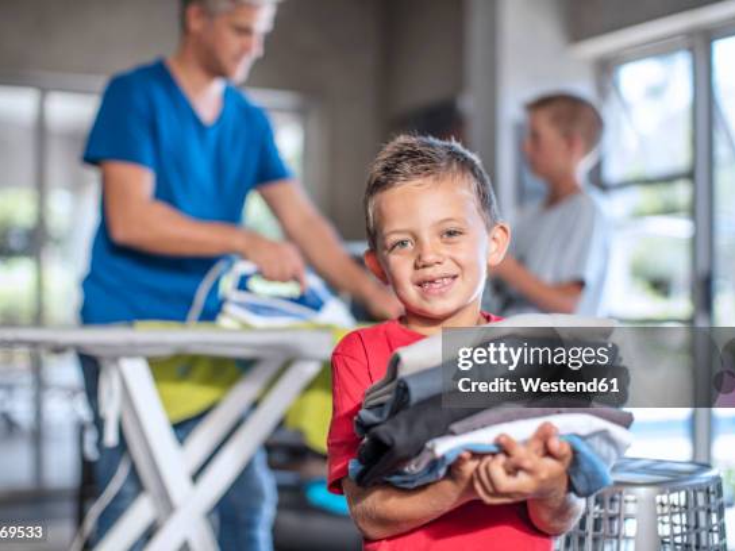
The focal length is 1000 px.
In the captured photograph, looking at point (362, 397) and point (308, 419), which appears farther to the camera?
point (308, 419)

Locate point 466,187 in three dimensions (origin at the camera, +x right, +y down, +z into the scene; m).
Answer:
(0.10, -0.09, 1.01)

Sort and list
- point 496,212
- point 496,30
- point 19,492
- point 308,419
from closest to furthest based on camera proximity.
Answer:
point 496,212, point 308,419, point 496,30, point 19,492

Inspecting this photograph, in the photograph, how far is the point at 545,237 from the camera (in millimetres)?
2258

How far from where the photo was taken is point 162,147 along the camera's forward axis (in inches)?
70.4

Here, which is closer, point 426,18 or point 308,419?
point 308,419

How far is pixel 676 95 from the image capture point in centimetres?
368

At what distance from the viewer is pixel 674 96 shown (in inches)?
145

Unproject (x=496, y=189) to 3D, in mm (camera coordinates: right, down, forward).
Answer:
(542, -360, 4211)

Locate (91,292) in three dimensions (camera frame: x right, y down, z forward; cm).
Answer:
(-49, 3, 179)

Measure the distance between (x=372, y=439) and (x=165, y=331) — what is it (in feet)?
2.50

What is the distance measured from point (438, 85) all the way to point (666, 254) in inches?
69.2

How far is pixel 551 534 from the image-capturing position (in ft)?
3.22

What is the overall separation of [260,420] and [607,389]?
913 mm

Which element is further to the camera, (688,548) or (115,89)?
(115,89)

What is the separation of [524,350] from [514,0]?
11.4ft

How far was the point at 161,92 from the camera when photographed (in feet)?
5.92

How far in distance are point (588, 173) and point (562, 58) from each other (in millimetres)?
485

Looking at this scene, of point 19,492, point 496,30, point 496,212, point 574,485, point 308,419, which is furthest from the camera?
point 19,492

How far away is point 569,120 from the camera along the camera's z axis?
7.61 feet

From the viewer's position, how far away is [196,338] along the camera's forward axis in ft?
5.14

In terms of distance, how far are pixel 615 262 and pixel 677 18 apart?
1.12 metres

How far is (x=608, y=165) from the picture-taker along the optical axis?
163 inches
